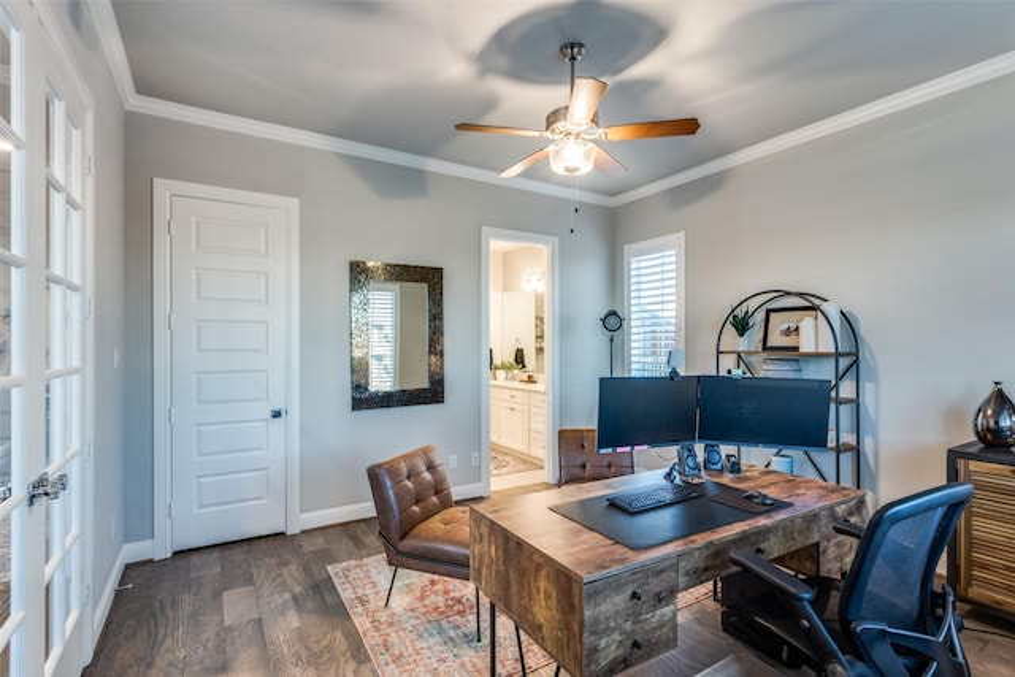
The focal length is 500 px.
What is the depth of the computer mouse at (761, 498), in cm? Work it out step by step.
Endpoints: (743, 494), (775, 503)
Physical size ~ 13.5 cm
Size in pixels = sqrt((775 - 743)**2 + (503 - 494)**2) = 33 px
Distance = focal length * physical size / size in pixels = 500 * 13.5 / 33 = 204.5 cm
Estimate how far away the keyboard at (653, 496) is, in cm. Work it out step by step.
Endpoints: (609, 506), (696, 489)
Physical size ~ 36.1 cm
Size in pixels = sqrt((696 - 609)**2 + (506 - 489)**2) = 89 px
Distance = focal length * physical size / size in pixels = 500 * 36.1 / 89 = 202.8 cm
